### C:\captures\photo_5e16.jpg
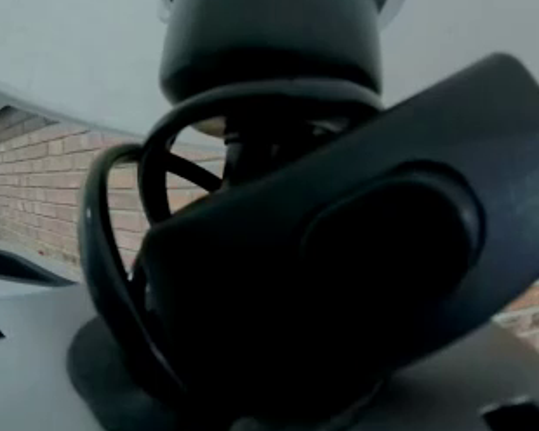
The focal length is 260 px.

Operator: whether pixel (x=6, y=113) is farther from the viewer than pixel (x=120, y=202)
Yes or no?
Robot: Yes
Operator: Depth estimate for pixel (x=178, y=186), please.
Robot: ~0.589 m
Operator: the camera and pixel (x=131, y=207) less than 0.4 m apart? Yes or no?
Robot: No
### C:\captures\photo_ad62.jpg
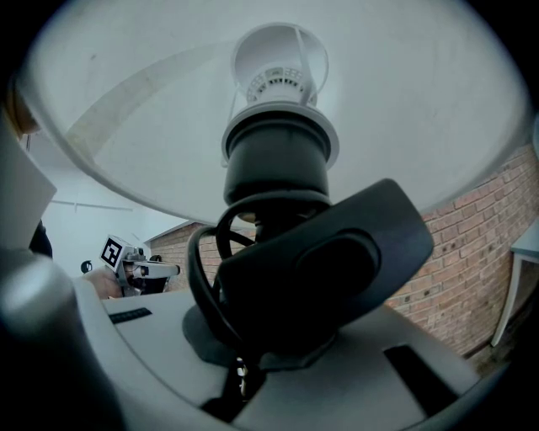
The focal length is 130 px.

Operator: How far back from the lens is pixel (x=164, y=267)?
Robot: ~0.223 m
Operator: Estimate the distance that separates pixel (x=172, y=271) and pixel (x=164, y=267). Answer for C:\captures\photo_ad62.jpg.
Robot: ~0.019 m
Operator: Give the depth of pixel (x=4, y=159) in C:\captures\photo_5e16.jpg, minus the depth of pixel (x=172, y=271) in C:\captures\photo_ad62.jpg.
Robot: 0.717 m
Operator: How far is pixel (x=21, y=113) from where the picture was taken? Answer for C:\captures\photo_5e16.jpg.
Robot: ~0.789 m
